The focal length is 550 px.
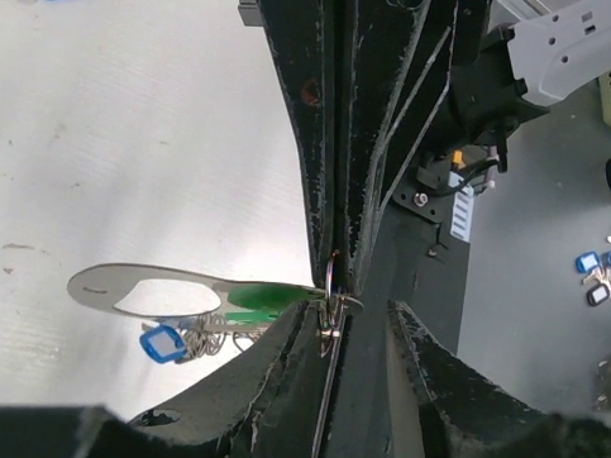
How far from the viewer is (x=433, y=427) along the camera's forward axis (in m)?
0.065

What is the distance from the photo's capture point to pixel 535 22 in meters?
0.442

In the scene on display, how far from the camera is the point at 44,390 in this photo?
1.180 ft

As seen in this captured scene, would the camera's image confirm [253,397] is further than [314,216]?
No

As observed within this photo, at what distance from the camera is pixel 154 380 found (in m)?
0.393

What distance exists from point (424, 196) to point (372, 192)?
422 millimetres

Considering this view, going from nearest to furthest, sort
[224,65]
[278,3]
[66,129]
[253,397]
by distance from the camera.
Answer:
1. [253,397]
2. [278,3]
3. [66,129]
4. [224,65]

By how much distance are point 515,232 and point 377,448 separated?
0.310 meters

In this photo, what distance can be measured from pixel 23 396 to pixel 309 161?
11.83 inches

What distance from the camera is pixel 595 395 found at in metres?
0.636

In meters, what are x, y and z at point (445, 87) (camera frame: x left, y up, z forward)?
(-0.045, 0.045, 0.174)

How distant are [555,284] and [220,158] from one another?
0.438 meters

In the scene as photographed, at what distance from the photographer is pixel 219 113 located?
46.7 centimetres

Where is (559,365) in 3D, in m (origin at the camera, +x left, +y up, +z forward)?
(-0.300, -0.160, 0.615)

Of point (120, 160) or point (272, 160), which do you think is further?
point (272, 160)

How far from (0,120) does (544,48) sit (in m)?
0.407

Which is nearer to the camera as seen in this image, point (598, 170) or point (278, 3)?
point (278, 3)

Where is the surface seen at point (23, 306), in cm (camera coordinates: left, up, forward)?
(17.9, -5.0, 36.5)

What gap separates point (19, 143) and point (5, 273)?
0.290 feet

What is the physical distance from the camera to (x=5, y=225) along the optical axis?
0.372 m

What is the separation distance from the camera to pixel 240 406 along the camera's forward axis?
0.254 feet

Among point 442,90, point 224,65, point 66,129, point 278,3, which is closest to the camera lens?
point 278,3

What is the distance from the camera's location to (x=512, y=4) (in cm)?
72.9
